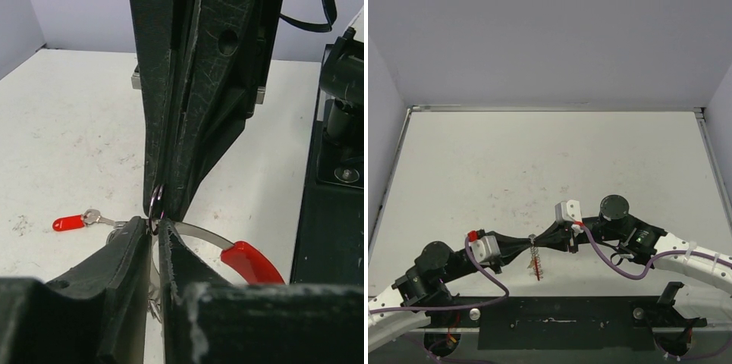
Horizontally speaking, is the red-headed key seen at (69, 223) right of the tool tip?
nope

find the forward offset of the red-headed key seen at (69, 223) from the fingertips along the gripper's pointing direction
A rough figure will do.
approx. 16 cm

